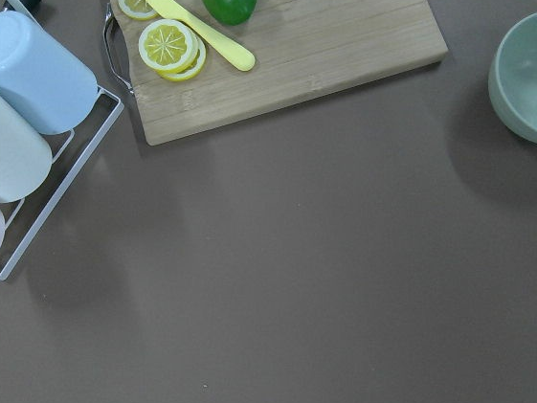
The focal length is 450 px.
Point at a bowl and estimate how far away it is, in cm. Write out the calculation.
Location: (512, 78)
Edge pixels: (512, 27), (512, 130)
Size in pixels = 130 - 27 = 103 px
Real size: about 9.7 cm
Depth = focal length * real size / size in pixels = 450 * 9.7 / 103 = 42.4 cm
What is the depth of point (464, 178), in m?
0.45
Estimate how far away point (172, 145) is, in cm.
47.3
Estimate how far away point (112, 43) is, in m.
0.50
